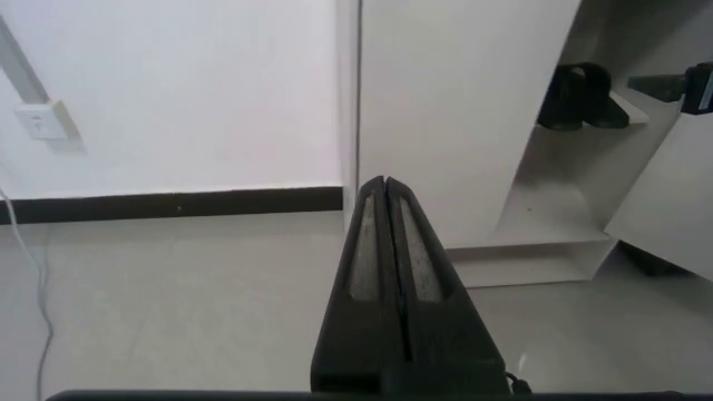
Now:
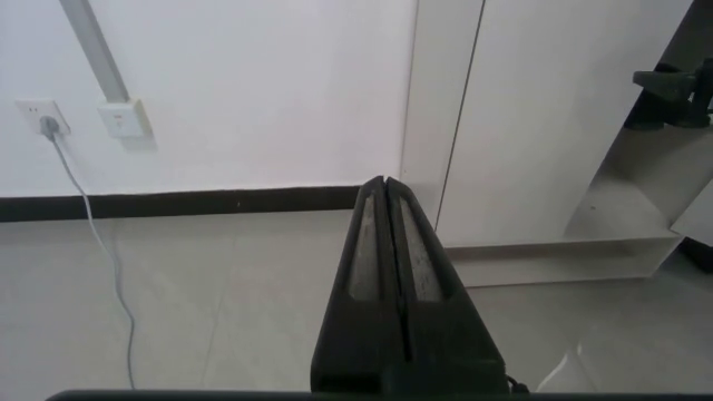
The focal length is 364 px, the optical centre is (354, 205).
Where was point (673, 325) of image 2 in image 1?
[611, 329]
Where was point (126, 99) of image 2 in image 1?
[45, 100]
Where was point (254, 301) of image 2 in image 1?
[181, 307]
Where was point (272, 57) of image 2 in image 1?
[193, 57]
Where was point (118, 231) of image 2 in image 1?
[50, 236]
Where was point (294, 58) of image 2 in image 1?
[216, 58]
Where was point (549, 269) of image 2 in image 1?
[490, 272]
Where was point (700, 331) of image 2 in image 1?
[636, 334]
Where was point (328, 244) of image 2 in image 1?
[265, 248]
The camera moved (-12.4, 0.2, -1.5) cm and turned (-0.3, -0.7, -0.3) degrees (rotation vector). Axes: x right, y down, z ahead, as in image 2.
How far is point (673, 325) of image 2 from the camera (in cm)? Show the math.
Same point in image 1: (611, 329)
Lens distortion: too large to triangulate
Estimated depth ≈ 69.7 cm
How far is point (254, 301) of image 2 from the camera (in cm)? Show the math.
Same point in image 1: (181, 307)
Lens distortion: small
Corrected for the turn = (181, 307) rotated by (0.3, 0.7, 0.3) degrees = (186, 303)
Disparity in x = 186 − 254 = -68 px
Pixels from centre = 186 − 354 = -168 px
Depth = (focal length × move right − pixels from centre × move ahead) / disparity = (364 × (-12.4) − (-168) × (-1.5)) / (-68) = (-4513.6 − 252) / (-68) = -4765.6 / (-68) = 70.1 cm
